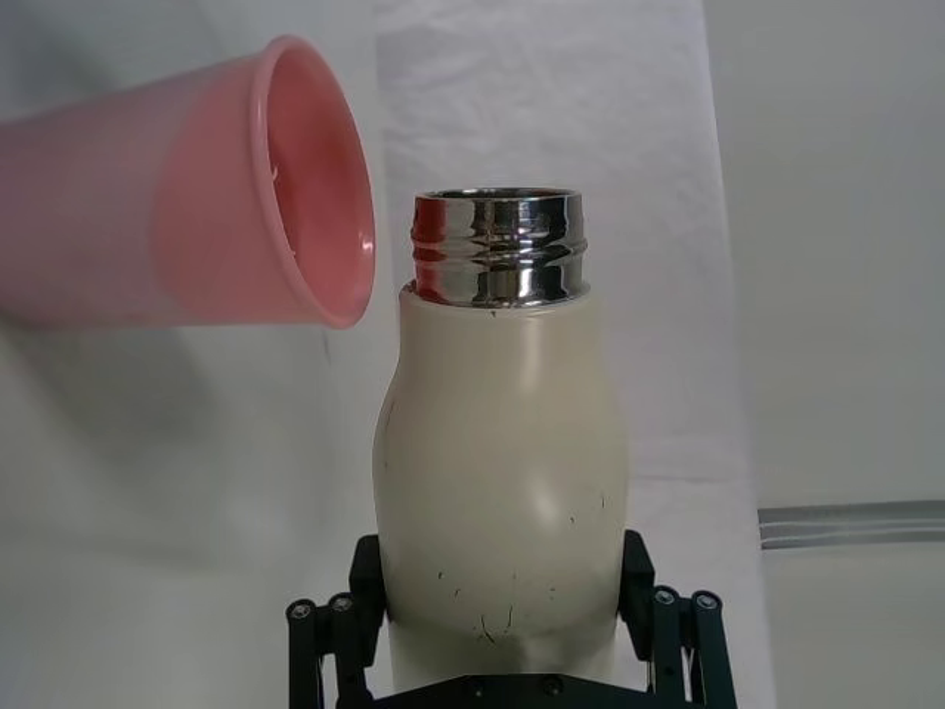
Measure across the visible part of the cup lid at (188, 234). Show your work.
True span ≈ 5.5 cm
Opposite edges: (188, 73), (188, 324)
Apparent span = 324 − 73 = 251 px
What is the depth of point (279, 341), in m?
0.285
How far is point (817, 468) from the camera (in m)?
0.740
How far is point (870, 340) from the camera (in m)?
0.739
